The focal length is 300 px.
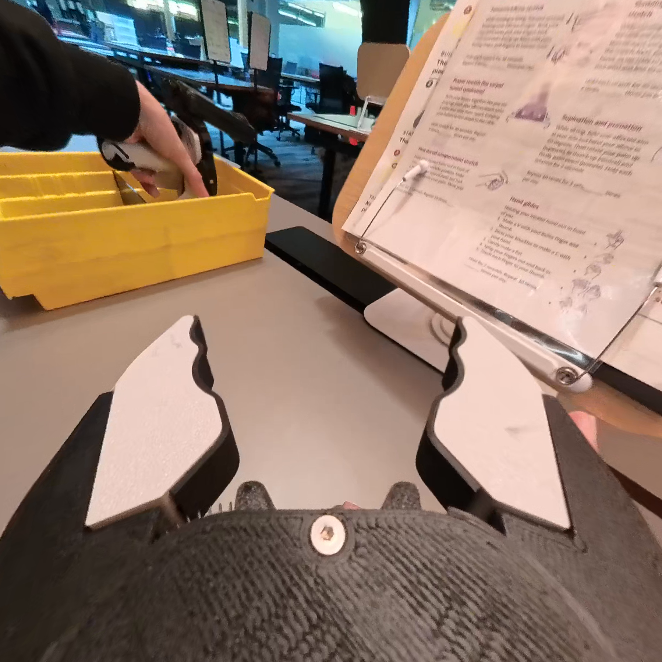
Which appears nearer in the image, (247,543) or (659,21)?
(247,543)

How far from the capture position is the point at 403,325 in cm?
37.4

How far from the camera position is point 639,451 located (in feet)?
0.935

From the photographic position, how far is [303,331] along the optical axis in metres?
0.344

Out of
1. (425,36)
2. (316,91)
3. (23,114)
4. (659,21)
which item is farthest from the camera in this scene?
(316,91)

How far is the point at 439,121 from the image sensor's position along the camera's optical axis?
263mm

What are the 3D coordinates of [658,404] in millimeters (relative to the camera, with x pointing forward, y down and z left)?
(178, 43, -194)

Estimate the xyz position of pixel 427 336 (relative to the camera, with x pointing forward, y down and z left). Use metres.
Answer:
(0.363, 0.007, -0.117)

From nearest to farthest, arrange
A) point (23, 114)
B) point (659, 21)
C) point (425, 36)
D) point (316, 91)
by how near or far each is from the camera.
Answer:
point (659, 21), point (23, 114), point (425, 36), point (316, 91)

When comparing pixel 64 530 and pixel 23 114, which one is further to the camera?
pixel 23 114

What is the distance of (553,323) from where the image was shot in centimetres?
20.6

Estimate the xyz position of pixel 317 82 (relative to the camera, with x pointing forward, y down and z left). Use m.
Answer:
(4.237, -3.573, 0.194)

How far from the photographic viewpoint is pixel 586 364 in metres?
0.194

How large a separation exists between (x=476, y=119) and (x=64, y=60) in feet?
1.120

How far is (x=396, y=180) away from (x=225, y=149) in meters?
3.910

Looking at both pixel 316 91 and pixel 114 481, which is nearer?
pixel 114 481

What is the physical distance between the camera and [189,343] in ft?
0.332

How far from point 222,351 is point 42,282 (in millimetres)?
186

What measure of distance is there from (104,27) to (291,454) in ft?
21.501

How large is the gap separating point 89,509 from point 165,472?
1.3 centimetres

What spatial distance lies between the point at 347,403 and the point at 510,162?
0.782 feet

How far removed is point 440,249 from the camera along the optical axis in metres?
0.251

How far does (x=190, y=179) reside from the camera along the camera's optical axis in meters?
0.389
